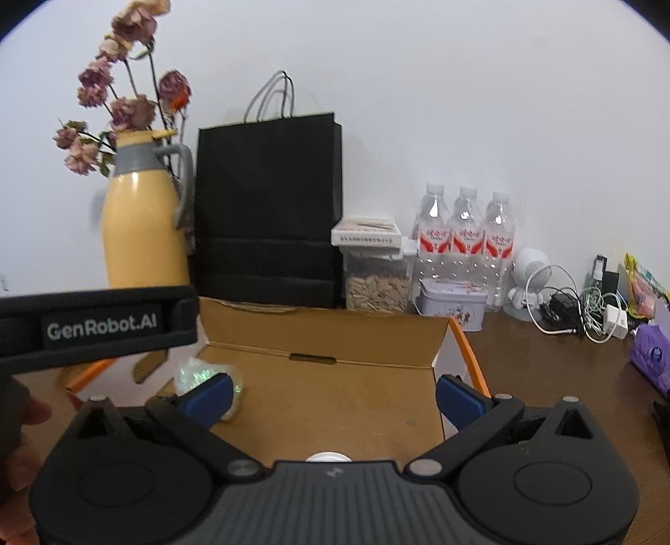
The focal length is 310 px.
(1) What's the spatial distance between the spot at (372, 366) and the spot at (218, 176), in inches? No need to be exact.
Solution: 16 inches
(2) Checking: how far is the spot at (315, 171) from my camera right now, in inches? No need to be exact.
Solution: 17 inches
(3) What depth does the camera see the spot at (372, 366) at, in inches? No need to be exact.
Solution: 15 inches
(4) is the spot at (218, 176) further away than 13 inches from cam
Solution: yes
